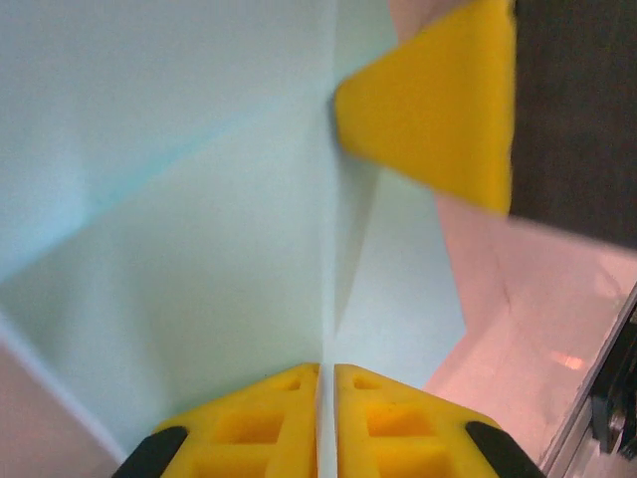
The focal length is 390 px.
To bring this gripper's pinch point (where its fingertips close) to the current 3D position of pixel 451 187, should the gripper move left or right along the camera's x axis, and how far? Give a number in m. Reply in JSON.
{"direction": "right", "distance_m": 0.021}

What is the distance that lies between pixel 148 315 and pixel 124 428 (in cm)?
2.0

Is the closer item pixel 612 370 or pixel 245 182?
pixel 245 182

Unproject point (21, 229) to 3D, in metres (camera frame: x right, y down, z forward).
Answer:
(-0.042, -0.001, 0.054)

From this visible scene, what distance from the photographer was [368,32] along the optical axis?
90mm

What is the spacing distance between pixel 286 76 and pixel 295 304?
1.90 inches

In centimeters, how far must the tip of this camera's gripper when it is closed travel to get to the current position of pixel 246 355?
2.3

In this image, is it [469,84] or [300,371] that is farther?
[300,371]

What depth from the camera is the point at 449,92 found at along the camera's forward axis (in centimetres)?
6.3

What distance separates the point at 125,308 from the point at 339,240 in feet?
0.159

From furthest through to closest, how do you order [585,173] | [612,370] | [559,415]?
[612,370]
[559,415]
[585,173]

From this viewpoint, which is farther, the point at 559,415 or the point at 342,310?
the point at 559,415

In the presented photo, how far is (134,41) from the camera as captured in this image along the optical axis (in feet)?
0.197

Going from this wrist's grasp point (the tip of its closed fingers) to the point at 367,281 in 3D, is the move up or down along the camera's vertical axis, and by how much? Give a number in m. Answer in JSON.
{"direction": "up", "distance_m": 0.024}

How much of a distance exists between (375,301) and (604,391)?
0.264 metres

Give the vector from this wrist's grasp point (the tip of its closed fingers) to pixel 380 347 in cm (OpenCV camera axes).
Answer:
(1.6, -0.4, 1.6)

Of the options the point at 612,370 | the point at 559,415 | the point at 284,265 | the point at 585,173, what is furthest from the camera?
the point at 612,370

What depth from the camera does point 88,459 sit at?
64 millimetres

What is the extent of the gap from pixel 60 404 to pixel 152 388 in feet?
0.046

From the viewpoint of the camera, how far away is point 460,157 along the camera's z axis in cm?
6.4

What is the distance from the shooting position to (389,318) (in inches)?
4.34

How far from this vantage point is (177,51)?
64 mm

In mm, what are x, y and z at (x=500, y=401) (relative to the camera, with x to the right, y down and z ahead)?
(79, 71, 168)

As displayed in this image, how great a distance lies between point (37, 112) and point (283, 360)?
0.211 ft

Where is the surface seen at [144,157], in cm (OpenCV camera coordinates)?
(-2.8, -1.3, 6.3)

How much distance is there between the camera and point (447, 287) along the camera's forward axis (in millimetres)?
128

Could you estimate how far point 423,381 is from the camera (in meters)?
0.127
